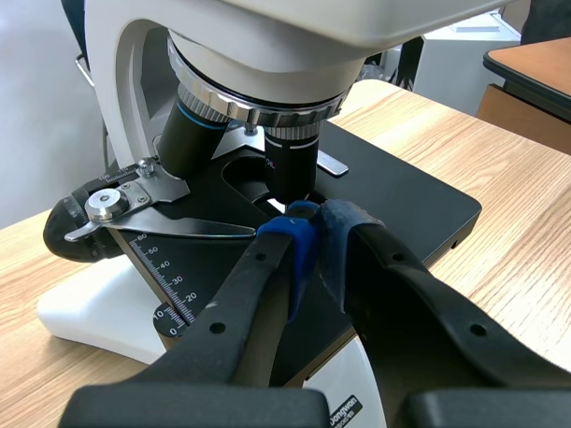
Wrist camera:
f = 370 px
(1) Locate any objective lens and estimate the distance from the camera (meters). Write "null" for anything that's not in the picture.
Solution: (292, 158), 0.144 m
